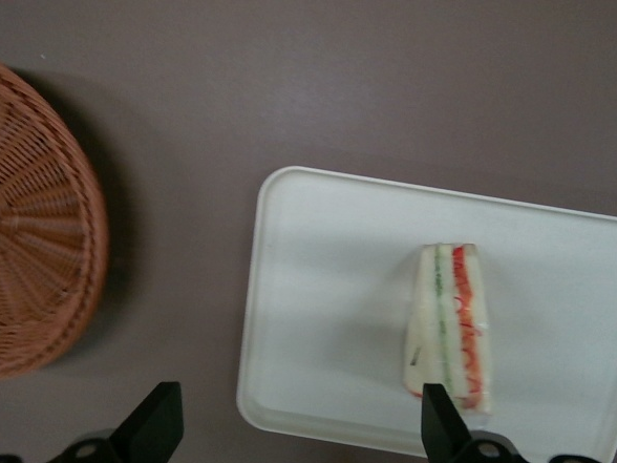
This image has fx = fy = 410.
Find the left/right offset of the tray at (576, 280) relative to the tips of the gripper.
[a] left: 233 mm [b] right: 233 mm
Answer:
[b]
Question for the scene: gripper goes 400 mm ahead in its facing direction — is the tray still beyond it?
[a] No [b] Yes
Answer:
[a]
